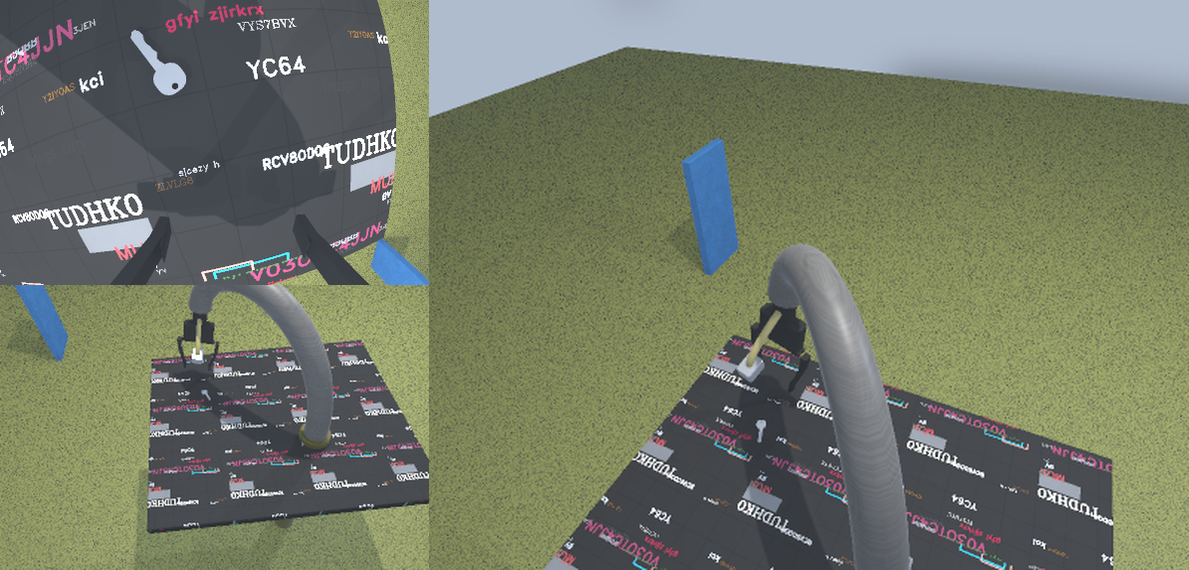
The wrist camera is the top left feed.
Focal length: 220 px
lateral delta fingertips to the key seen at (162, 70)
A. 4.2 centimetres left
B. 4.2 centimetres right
A
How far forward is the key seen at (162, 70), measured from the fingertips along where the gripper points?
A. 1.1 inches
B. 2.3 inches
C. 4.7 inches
A
